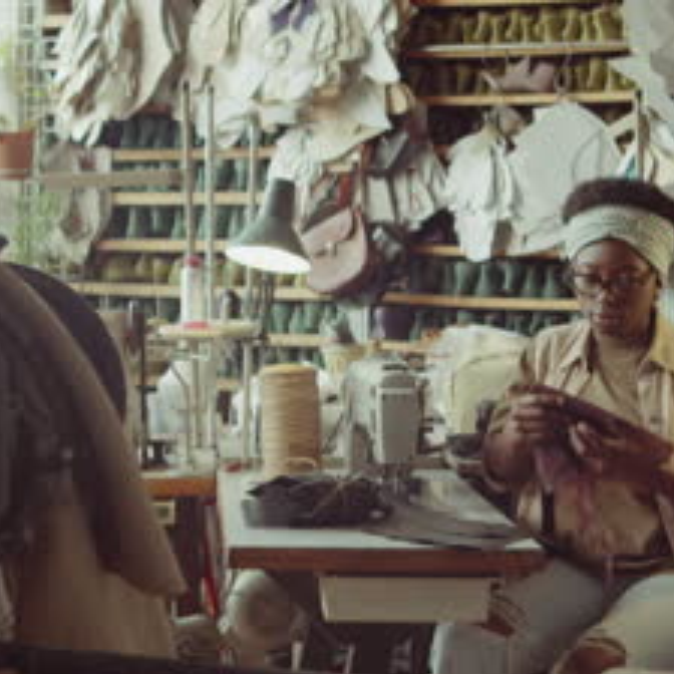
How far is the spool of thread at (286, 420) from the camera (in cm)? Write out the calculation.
Edge pixels: (287, 364), (292, 473)
Real size ≈ 24.7 cm
Apparent size = √((292 - 287)² + (473 - 364)²) = 109 px
Focal length ≈ 1630 px
Depth = focal length · real size / apparent size = 1630 · 24.7 / 109 = 369.4 cm
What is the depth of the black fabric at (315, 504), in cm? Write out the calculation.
Edge pixels: (242, 504), (389, 504)
Real size ≈ 27.5 cm
Apparent size = 389 - 242 = 147 px
Depth = focal length · real size / apparent size = 1630 · 27.5 / 147 = 304.9 cm
